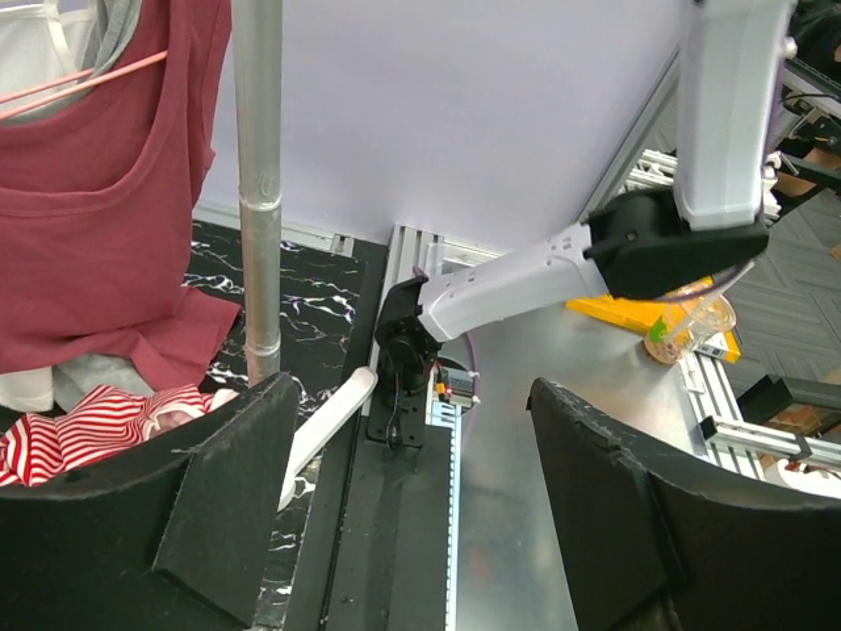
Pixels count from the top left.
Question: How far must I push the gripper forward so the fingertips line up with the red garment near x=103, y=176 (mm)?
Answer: 271

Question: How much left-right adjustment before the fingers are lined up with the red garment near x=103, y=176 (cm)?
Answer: left: 25.8

